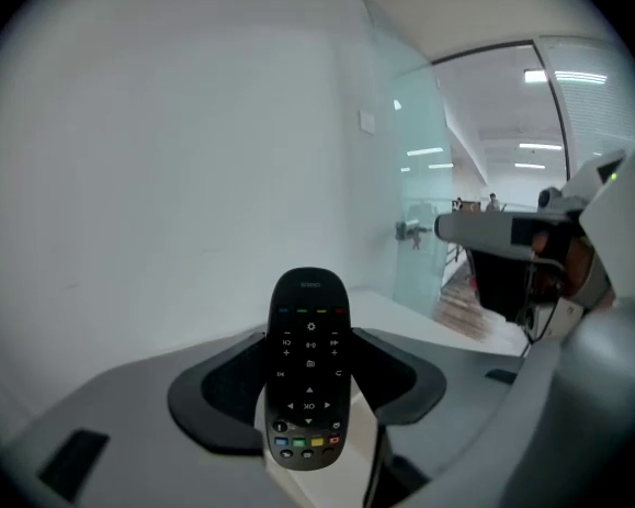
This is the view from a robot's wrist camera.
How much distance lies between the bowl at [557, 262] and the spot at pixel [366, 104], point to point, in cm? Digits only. Not in frame
How far away does the spot at pixel [241, 117] sit from the point where this was shot, in cm? Digits only. 33.6
For this image, determine the depth of the spot at pixel [162, 315]. [cm] Digits only. 33.0
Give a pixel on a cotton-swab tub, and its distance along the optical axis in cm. Cotton-swab tub not visible
Estimate the true distance between the spot at pixel [335, 240] and the black remote control at [308, 369]. [cm] Digits only. 53.4
